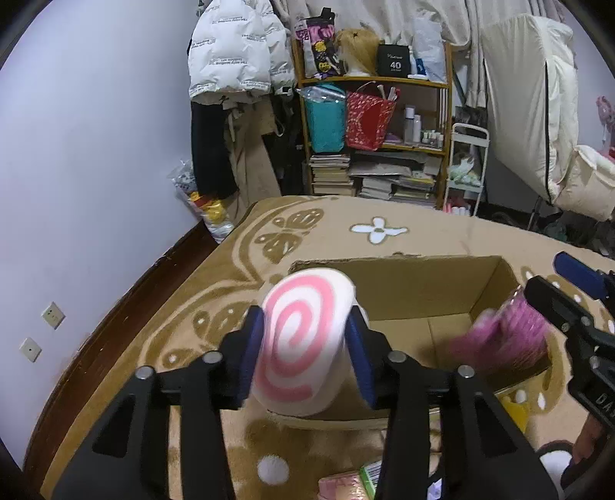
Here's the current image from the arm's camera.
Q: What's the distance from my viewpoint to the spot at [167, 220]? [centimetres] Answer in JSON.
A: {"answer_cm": 105.3}
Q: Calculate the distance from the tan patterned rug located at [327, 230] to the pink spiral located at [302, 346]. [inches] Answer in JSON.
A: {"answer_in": 14.7}
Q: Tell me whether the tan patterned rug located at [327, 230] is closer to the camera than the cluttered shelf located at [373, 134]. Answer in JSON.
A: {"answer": true}
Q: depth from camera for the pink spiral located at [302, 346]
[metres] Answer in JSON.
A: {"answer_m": 0.108}
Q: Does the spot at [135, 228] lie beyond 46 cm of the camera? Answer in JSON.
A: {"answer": true}
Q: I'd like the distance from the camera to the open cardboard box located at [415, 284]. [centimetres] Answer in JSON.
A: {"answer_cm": 23.7}
